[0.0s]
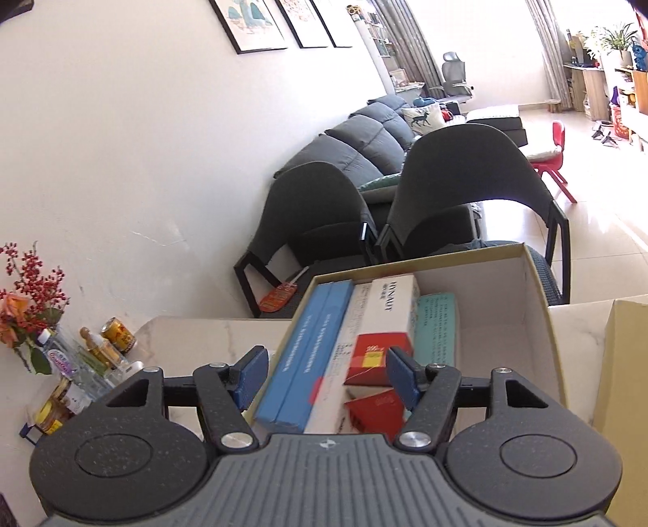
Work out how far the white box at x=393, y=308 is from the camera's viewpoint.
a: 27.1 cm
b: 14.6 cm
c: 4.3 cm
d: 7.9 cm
a: 27.1 cm
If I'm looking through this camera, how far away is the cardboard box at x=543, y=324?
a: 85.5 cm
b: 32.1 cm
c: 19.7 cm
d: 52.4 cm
c: 19.7 cm
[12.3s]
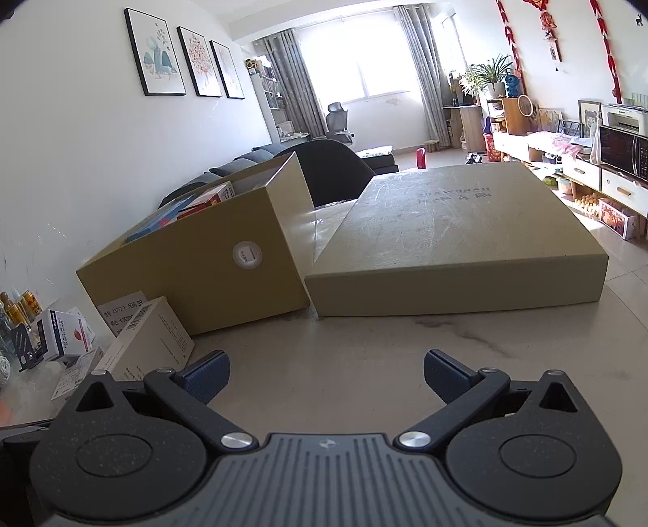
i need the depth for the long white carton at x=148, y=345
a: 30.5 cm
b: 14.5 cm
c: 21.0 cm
c: 21.0 cm
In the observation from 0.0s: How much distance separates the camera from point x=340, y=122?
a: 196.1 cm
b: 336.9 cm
a: 196.1 cm
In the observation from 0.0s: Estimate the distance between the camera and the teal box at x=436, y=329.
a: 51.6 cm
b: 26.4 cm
b: 26.4 cm
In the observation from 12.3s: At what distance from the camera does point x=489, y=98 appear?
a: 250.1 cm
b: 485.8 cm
a: 250.1 cm
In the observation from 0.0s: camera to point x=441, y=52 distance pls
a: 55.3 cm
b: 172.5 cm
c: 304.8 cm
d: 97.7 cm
c: 304.8 cm
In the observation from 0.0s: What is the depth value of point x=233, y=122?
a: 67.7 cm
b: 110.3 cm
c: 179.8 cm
b: 110.3 cm
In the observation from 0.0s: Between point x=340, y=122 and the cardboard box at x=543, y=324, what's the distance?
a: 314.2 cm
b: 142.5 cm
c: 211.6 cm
c: 211.6 cm
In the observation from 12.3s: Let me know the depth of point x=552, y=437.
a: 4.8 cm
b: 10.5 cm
a: 4.8 cm
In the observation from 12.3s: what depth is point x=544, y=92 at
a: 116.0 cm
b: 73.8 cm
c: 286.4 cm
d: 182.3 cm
d: 182.3 cm
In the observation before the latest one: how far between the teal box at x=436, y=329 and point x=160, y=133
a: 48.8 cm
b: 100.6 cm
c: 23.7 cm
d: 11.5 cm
b: 100.6 cm
